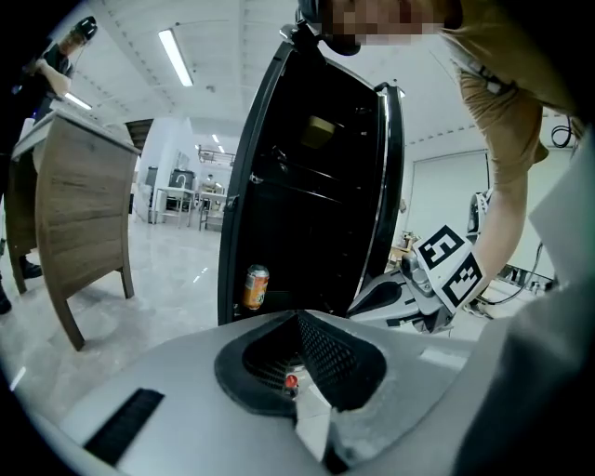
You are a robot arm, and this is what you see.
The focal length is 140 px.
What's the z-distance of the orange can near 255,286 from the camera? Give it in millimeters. Around 341 mm.
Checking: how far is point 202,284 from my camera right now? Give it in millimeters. Around 832 mm.
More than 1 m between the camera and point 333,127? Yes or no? No.
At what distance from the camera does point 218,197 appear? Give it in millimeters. Around 2504 mm.
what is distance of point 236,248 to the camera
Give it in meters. Around 0.262 m.
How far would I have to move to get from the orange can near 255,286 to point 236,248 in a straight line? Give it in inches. Around 5.2 in.
